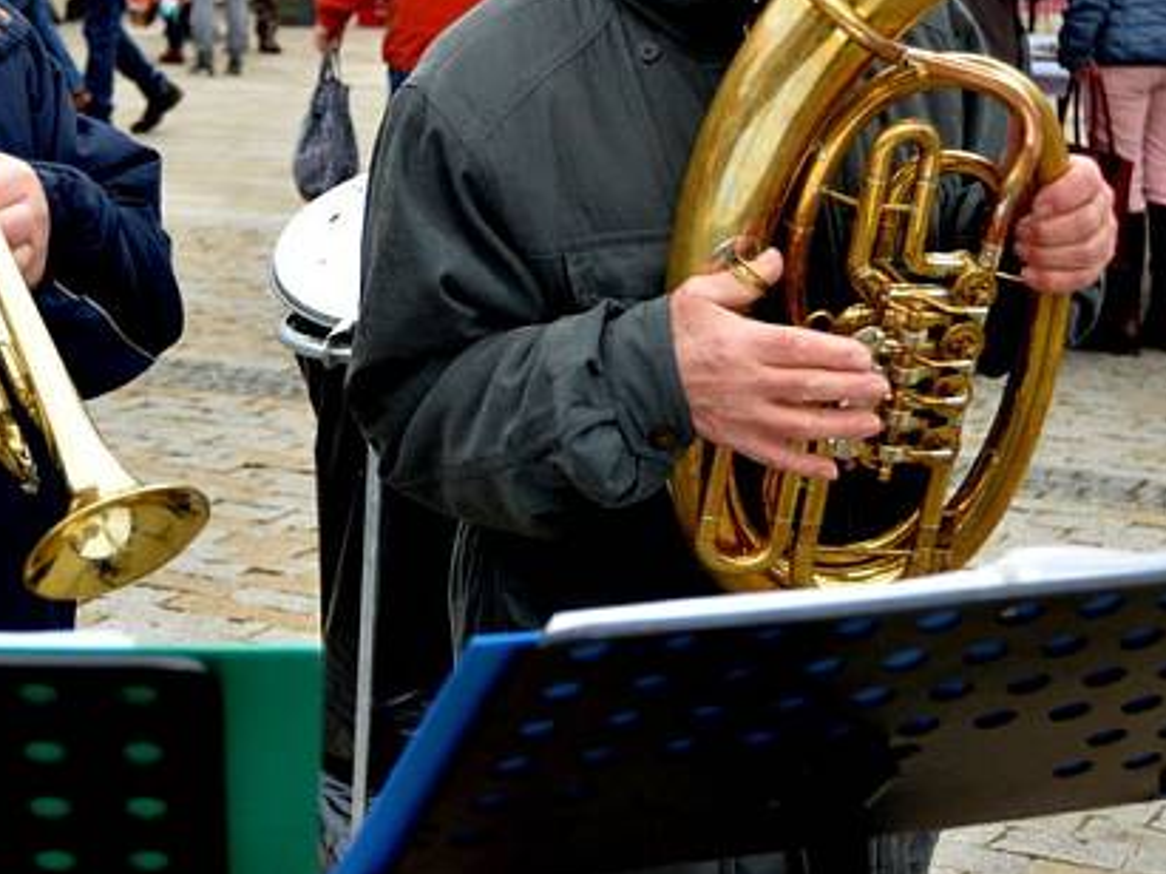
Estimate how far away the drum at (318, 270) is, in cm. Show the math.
Endpoints: (338, 183), (329, 368)
Physical size ≈ 25.2 cm
Size in pixels = sqrt((338 - 329)^2 + (368 - 183)^2) = 185 px
Focal length ≈ 2500 px
Depth = focal length * physical size / size in pixels = 2500 * 25.2 / 185 = 340.5 cm
